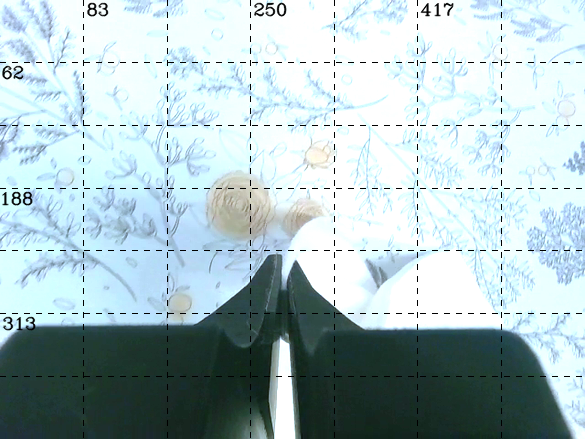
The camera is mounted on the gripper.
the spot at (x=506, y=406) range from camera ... 3 cm
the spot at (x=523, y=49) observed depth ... 23 cm
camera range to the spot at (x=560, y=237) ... 23 cm
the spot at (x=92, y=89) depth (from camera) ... 20 cm
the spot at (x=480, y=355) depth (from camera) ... 3 cm
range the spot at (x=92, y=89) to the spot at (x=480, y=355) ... 22 cm
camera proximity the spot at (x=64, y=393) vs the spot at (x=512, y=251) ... the spot at (x=64, y=393)
